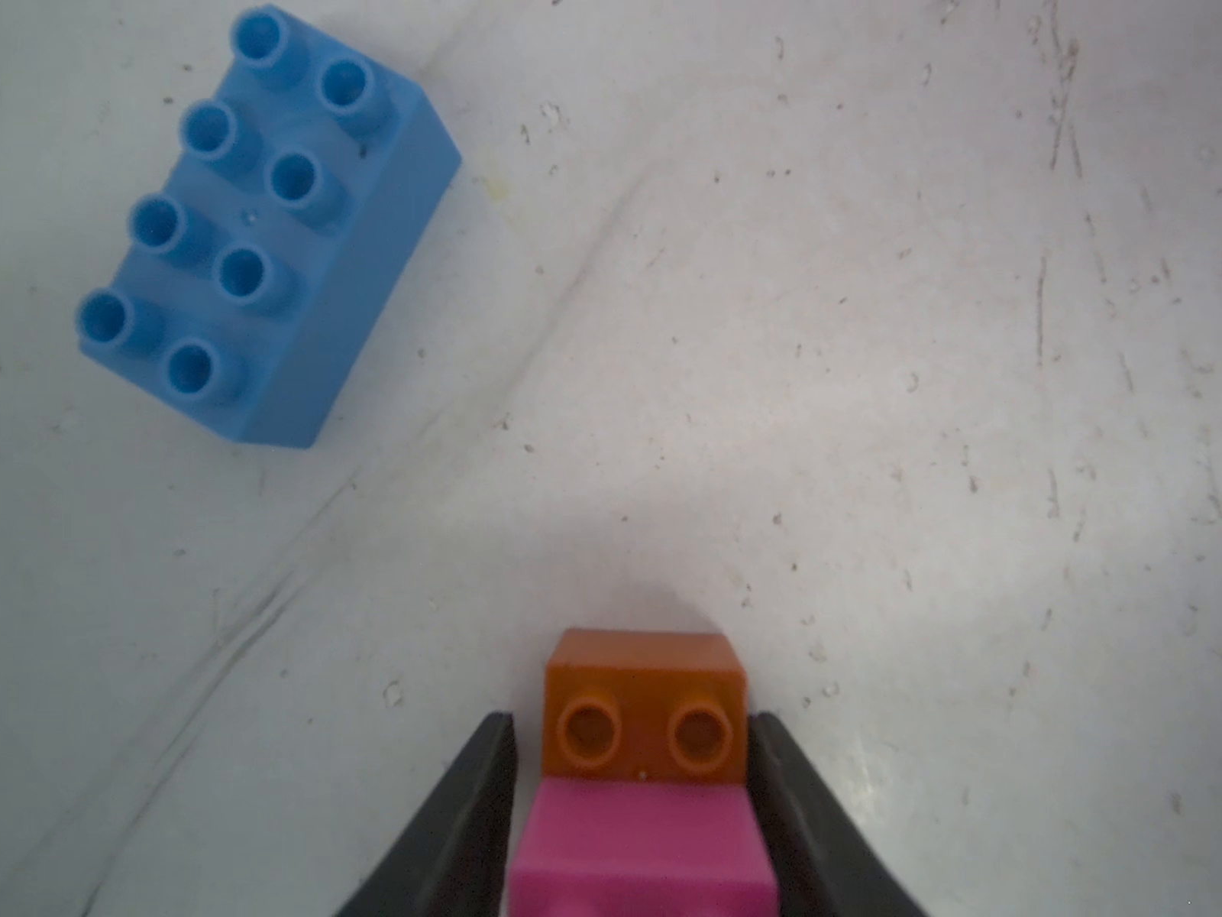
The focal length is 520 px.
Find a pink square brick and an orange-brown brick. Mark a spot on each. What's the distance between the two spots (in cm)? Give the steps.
Pink square brick: pixel (625, 848), depth: about 6.6 cm
Orange-brown brick: pixel (645, 695), depth: about 7.8 cm
Offset across the image: about 1.4 cm
Depth offset = 7.8 - 6.6 = 1.2 cm
Distance = sqrt(offset across the image^2 + depth offset^2) = sqrt(1.4^2 + 1.2^2) = 1.8 cm
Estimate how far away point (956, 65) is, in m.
0.104
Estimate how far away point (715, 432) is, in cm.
10.0
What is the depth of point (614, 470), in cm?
10.0
